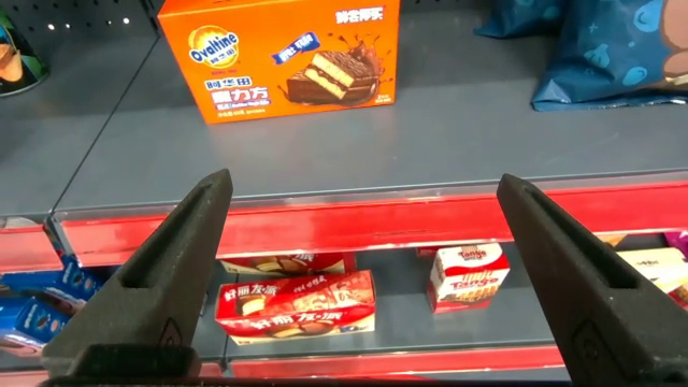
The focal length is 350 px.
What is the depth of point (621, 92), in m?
0.29
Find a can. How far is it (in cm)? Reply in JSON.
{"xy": [23, 68], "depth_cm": 38.4}
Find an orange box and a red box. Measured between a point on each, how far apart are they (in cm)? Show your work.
Orange box: at (277, 57), depth ≈ 28.1 cm
Red box: at (316, 305), depth ≈ 52.5 cm
Offset in the image plane ≈ 27.8 cm
Depth offset = 52.5 - 28.1 = 24.4 cm
Total distance = √(offset in the image plane² + depth offset²) = √(27.8² + 24.4²) = 37.0 cm
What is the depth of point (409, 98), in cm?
33.6
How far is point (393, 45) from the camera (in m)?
0.28
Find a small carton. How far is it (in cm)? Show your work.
Position in the image: (295, 264)
Opposite edges: (226, 269), (355, 261)
Apparent span = √((355 - 226)² + (269 - 261)²) = 129 px
Real span ≈ 24.8 cm
Depth = focal length × real span / apparent span = 350 × 24.8 / 129 = 67.3 cm
